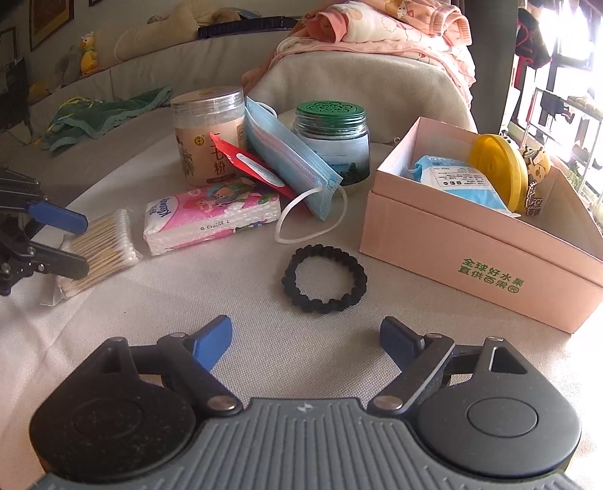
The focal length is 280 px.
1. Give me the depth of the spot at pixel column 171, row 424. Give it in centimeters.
4.5 centimeters.
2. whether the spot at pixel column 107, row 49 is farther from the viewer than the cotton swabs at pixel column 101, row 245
Yes.
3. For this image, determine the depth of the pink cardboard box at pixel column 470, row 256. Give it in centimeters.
15.9 centimeters.
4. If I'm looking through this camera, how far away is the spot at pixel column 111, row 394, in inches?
2.0 inches.
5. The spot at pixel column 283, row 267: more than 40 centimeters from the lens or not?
No.
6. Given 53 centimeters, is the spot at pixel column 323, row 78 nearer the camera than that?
Yes.
